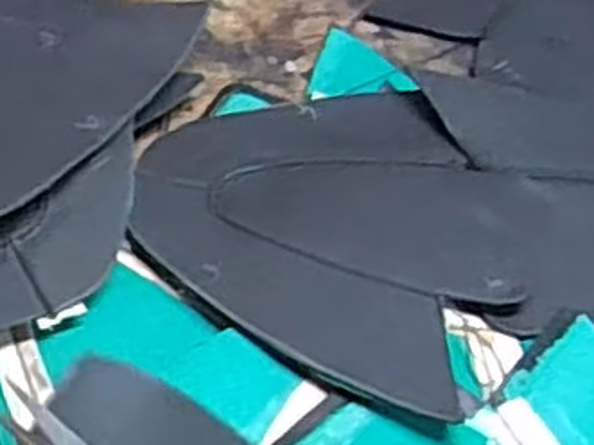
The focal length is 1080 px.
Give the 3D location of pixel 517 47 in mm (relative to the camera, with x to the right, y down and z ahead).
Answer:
(124, -100, 621)

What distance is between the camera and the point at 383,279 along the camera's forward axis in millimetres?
474

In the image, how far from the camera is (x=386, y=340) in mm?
448

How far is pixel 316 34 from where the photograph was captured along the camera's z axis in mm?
614

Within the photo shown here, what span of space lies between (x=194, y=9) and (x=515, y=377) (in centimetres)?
25.7

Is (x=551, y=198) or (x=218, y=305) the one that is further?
(x=551, y=198)

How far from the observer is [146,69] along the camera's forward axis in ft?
1.729

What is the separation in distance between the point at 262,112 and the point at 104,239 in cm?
12.4

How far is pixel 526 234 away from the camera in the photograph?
0.487m

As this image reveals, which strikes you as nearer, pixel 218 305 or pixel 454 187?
pixel 218 305

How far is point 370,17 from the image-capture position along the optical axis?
24.74 inches

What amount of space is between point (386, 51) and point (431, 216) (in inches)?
5.85

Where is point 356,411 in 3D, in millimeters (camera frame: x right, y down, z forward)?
(22, 72, 422)

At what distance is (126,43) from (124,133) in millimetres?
65

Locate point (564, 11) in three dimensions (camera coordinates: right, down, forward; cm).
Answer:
(15.5, -12.3, 63.9)

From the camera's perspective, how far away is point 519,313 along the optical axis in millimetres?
469

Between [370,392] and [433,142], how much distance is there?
0.529ft

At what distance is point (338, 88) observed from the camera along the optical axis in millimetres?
587

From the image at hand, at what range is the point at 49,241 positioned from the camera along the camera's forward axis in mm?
468

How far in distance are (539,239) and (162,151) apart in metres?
0.180
